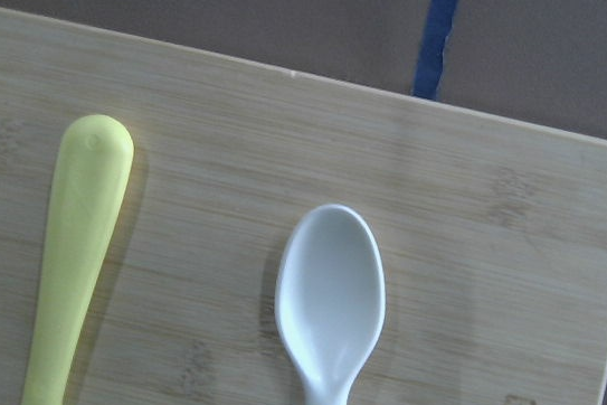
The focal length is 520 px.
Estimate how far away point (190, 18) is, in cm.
17.9
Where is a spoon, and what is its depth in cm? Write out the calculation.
Position in the image: (329, 293)
Opposite edges: (276, 321), (383, 321)
Apparent span = 383 − 276 = 107 px
Physical span ≈ 3.3 cm
Distance from the camera = focal length × physical span / apparent span = 520 × 3.3 / 107 = 16.0 cm
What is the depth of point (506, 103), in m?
0.178
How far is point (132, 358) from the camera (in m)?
0.169
